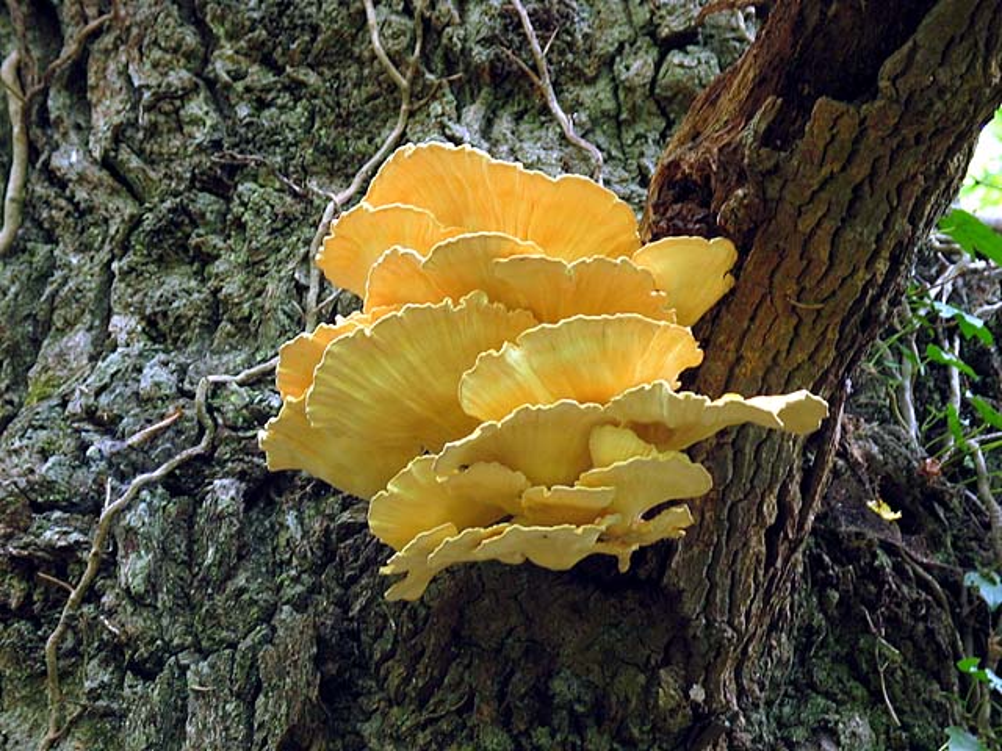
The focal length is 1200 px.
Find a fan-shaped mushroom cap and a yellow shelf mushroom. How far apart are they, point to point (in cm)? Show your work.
Fan-shaped mushroom cap: pixel (515, 280), depth ~ 78.5 cm
Yellow shelf mushroom: pixel (509, 370), depth ~ 74.6 cm
Difference across the image ~ 5.9 cm
Depth difference = 78.5 - 74.6 = 3.9 cm
Straight-line distance = sqrt(difference across the image**2 + depth difference**2) = sqrt(5.9**2 + 3.9**2) = 7.1 cm
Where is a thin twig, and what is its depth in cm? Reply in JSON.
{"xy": [105, 532], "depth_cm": 98.8}
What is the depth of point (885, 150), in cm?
76.4
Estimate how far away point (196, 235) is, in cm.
119.9
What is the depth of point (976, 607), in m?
1.114
